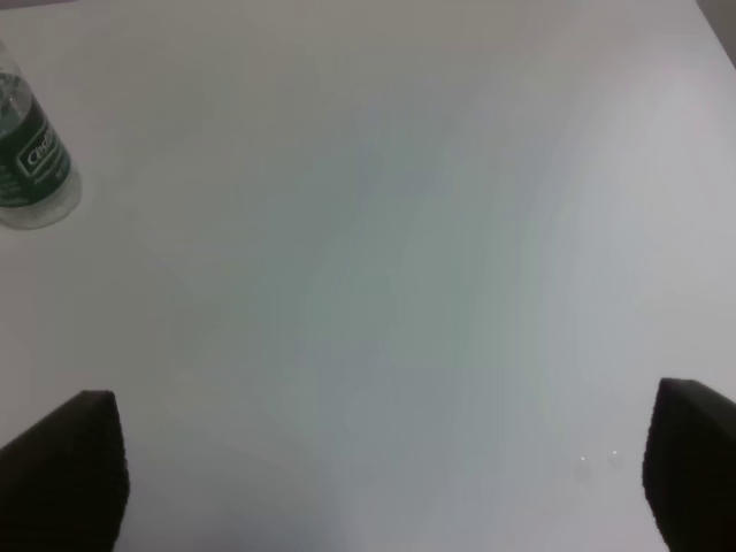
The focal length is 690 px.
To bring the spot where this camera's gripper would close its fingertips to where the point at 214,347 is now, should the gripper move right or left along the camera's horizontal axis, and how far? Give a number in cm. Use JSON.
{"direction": "left", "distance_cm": 9.0}

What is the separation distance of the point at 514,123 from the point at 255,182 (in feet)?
0.600

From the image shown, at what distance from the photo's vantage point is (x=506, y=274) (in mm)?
409

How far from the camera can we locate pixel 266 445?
35.5cm

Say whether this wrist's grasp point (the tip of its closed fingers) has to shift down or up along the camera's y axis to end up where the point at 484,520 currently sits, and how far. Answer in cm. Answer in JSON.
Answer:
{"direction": "down", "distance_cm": 8.2}

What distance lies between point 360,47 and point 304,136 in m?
0.103

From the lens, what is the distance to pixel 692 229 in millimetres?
420

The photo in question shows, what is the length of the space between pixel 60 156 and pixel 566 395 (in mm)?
323

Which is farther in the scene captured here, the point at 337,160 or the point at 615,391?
the point at 337,160

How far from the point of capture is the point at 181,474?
349mm

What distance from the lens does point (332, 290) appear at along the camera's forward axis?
409 mm

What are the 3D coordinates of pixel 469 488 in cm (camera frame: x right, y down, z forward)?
(5.0, 10.0, 33.7)

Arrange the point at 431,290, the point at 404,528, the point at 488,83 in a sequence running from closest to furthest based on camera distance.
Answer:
the point at 404,528 < the point at 431,290 < the point at 488,83

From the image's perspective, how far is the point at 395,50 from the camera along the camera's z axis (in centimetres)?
53.6

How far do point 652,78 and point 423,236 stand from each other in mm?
218

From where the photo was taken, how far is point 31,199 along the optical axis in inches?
16.54

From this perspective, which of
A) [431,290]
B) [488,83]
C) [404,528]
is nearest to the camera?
[404,528]

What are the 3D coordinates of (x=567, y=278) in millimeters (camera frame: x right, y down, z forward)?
(117, -1, 405)

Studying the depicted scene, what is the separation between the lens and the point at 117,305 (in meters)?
0.411

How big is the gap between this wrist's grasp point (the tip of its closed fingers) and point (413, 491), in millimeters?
229

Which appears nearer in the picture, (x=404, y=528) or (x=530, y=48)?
(x=404, y=528)

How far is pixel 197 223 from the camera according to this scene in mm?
445

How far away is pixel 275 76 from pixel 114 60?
130 mm

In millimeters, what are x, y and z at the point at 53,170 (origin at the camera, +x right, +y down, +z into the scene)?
(-187, -66, 418)

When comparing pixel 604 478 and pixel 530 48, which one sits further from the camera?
pixel 530 48

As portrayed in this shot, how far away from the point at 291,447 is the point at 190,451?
0.052 meters

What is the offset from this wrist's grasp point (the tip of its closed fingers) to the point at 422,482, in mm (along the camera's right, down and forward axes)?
(23, 68, 220)
